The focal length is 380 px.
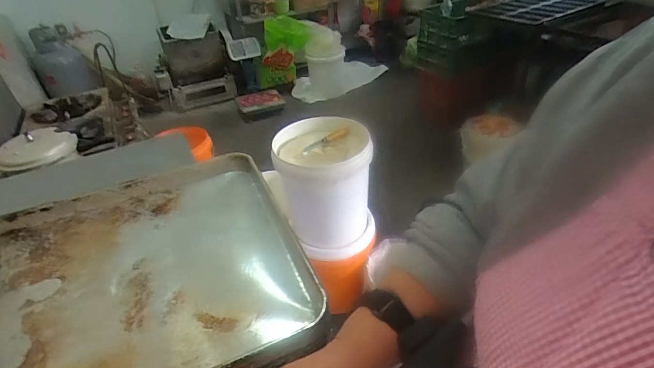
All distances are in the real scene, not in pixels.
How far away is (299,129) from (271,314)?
2.869 feet

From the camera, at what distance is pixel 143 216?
2.014ft

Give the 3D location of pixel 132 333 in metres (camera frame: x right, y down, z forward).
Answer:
(-0.228, 0.175, 0.442)

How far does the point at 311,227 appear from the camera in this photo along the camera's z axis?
125.4 cm

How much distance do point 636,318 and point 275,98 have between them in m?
2.819

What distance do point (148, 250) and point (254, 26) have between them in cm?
242.0

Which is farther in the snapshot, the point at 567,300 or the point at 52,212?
the point at 52,212

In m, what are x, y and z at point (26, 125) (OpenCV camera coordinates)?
(-1.632, -0.320, 2.049)

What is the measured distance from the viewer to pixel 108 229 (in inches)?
23.25

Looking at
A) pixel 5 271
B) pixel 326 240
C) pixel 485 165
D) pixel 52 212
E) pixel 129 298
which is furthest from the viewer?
pixel 326 240

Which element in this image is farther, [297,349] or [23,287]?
[23,287]

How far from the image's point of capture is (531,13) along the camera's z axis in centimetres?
199.4

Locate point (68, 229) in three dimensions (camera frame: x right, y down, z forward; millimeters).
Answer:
(-408, 72, 595)

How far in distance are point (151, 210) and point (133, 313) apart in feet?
0.683

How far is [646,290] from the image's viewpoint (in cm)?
16.2

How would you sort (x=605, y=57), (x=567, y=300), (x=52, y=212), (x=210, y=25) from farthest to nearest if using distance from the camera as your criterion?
(x=210, y=25) → (x=52, y=212) → (x=605, y=57) → (x=567, y=300)

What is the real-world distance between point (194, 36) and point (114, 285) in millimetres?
2370

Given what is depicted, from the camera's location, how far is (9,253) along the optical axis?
0.562 m

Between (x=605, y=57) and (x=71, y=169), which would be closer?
(x=605, y=57)

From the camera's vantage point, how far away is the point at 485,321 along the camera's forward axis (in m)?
0.248

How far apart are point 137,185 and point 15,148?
110.8cm

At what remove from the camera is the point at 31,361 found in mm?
420

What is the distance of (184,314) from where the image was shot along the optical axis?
1.508ft
